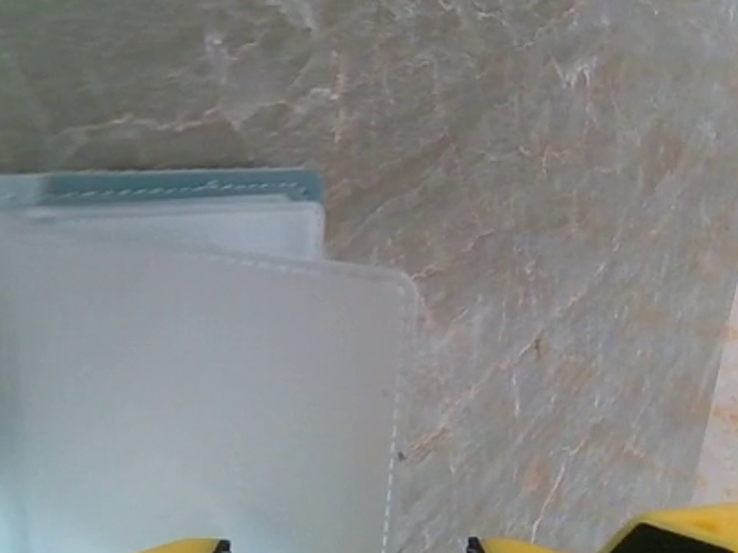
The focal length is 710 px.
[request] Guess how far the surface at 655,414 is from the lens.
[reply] approx. 44.2 centimetres
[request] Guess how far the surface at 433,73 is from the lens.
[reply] approx. 18.1 centimetres
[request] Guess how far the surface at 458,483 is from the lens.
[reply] approx. 24.2 centimetres
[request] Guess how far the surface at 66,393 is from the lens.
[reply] approx. 10.2 centimetres
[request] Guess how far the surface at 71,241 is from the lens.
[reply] approx. 9.9 centimetres
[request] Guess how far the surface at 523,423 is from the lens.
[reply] approx. 27.7 centimetres
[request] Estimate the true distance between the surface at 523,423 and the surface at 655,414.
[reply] approx. 20.5 centimetres
